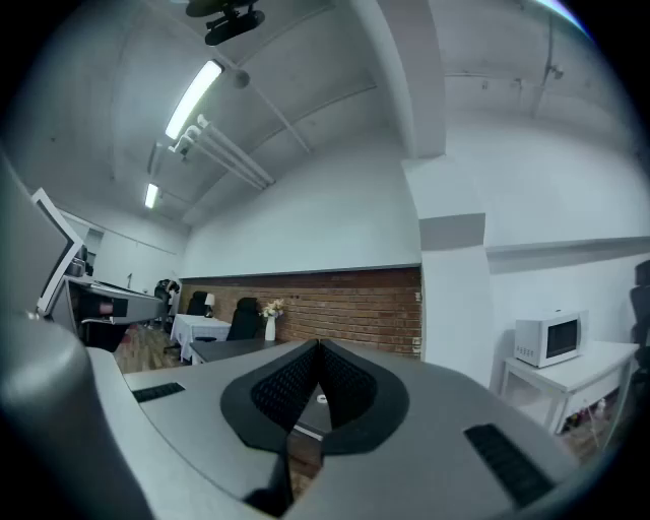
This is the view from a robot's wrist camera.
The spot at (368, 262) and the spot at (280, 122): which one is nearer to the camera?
the spot at (368, 262)

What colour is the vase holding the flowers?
White

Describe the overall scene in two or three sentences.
This is a wide, fisheye view of an indoor room with pale walls, a high ceiling with strip lights and pipes, and a section of exposed brick. The gripper's dark jaws are in front, over a pale surface. Around the room are several tables, some dark chairs, a vase of flowers and a microwave.

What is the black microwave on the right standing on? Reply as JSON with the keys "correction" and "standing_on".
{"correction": "The microwave is white with a dark door window, not black.", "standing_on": "a white table"}

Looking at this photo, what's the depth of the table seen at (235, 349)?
0.93 m

